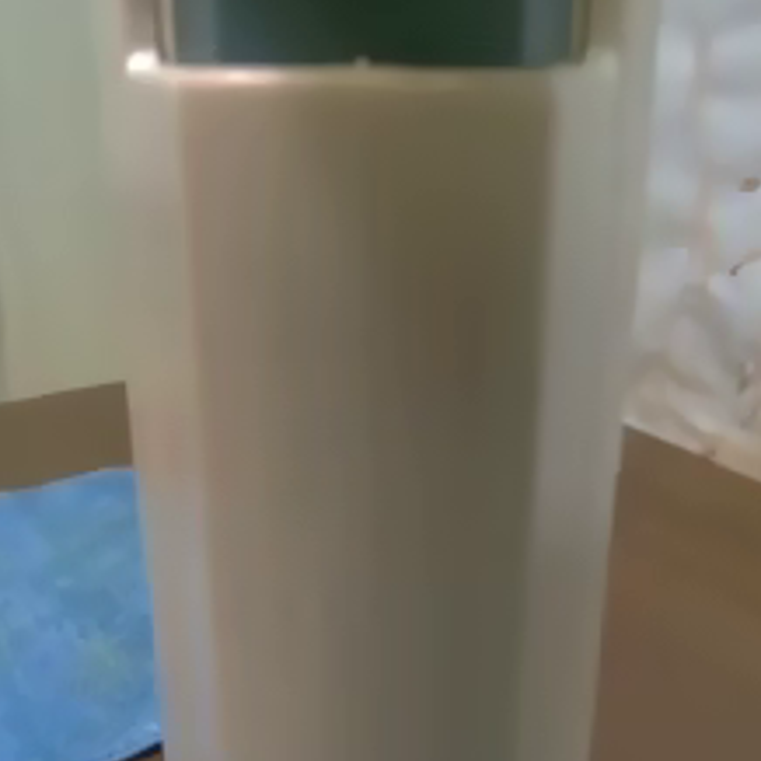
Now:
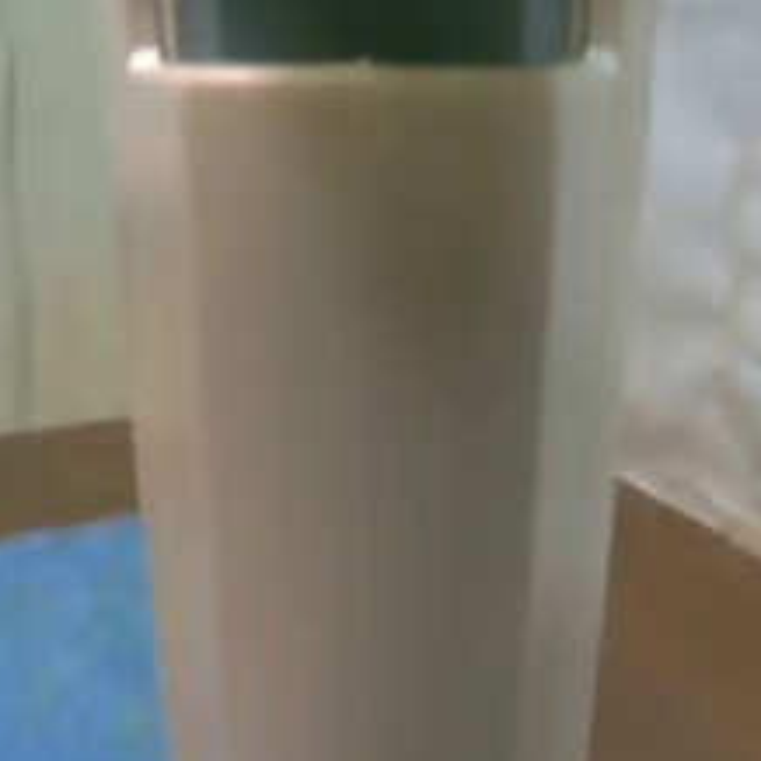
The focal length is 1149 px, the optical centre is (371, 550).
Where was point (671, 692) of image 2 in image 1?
[660, 603]
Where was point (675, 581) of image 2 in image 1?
[659, 502]
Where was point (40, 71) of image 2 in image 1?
out of view
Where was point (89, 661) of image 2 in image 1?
[52, 607]
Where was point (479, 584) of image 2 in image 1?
moved
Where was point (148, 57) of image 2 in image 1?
on the gripper
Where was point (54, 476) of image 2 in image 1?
[17, 442]
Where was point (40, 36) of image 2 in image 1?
out of view
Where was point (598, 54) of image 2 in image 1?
on the gripper
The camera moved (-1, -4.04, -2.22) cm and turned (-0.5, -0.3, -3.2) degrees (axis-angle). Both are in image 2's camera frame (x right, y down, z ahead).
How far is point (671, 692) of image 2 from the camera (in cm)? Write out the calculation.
Same point in image 1: (660, 603)
Lens distortion: small
With the camera's turn undone = (660, 603) rotated by (0.5, 0.3, 3.2) degrees = (663, 609)
Shift in y = 609 - 692 = -83 px
Pixels from centre = 609 - 550 = 59 px
Depth = (focal length · move down - pixels from centre · move ahead) / shift = (1149 · (-4.04) - 59 · (-2.22)) / (-83) = (-4641.96 - (-130.98)) / (-83) = -4510.98 / (-83) = 54.3 cm
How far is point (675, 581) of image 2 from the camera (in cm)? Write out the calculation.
Same point in image 1: (659, 502)
Lens distortion: small
With the camera's turn undone = (659, 502) rotated by (0.5, 0.3, 3.2) degrees = (668, 508)
Shift in y = 508 - 581 = -73 px
Pixels from centre = 508 - 550 = -42 px
Depth = (focal length · move down - pixels from centre · move ahead) / shift = (1149 · (-4.04) - (-42) · (-2.22)) / (-73) = (-4641.96 - 93.24) / (-73) = -4735.2 / (-73) = 64.9 cm
